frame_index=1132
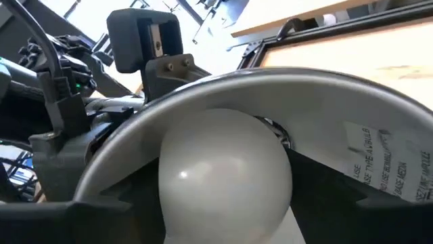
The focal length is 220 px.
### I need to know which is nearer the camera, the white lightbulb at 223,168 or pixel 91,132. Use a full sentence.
Between pixel 91,132 and the white lightbulb at 223,168, the nearer to the camera turns out to be the white lightbulb at 223,168.

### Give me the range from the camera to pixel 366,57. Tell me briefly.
Along the camera's viewing axis, pixel 366,57 is 43.1 centimeters out.

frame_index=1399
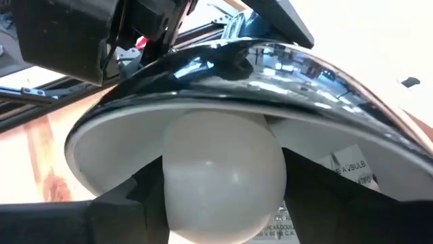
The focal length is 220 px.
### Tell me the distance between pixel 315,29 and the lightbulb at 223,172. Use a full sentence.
The real-world distance between pixel 315,29 and the lightbulb at 223,172 is approximately 73.6 centimeters.

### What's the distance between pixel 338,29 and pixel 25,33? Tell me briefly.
The distance separating pixel 338,29 and pixel 25,33 is roughly 77.5 centimeters.

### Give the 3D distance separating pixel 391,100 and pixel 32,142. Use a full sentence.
The direct distance between pixel 391,100 and pixel 32,142 works out to 77.1 centimeters.

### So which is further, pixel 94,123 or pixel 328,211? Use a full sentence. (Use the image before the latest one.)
Depth comparison of pixel 94,123 and pixel 328,211: the farther is pixel 94,123.

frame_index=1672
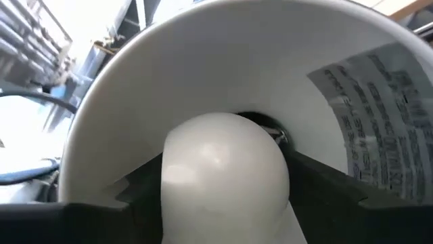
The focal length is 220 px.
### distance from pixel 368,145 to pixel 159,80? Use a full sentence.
Pixel 159,80 lies at a distance from pixel 368,145 of about 11.7 centimeters.

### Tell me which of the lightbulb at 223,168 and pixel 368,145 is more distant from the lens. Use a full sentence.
From the camera's viewpoint, the farther of the lightbulb at 223,168 and pixel 368,145 is pixel 368,145.

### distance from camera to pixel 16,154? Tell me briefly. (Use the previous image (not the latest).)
Along the camera's viewing axis, pixel 16,154 is 41.7 centimeters out.

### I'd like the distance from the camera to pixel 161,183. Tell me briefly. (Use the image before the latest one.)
The z-distance from the camera to pixel 161,183 is 7.5 centimeters.

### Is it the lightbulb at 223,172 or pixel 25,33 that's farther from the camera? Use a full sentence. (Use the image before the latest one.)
Between pixel 25,33 and the lightbulb at 223,172, the one that lies farther from the camera is pixel 25,33.

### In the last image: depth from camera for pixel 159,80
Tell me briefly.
Measured from the camera, pixel 159,80 is 10.9 centimeters away.

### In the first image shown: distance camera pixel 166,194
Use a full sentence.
From where the picture was taken, pixel 166,194 is about 7.4 centimeters away.

